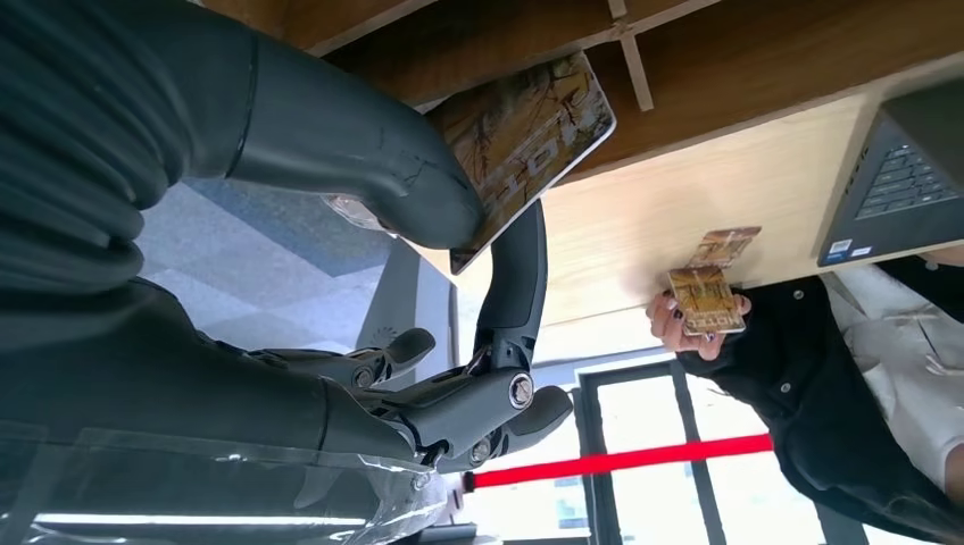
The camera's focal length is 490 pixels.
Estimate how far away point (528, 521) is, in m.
3.329
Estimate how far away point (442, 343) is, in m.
1.476
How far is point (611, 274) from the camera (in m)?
0.530
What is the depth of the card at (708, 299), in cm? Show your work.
Physical size ≈ 5.7 cm
Opposite edges: (679, 308), (731, 293)
Size in pixels = sqrt((731 - 679)^2 + (308 - 293)^2) = 54 px
Depth = focal length * physical size / size in pixels = 490 * 5.7 / 54 = 51.7 cm
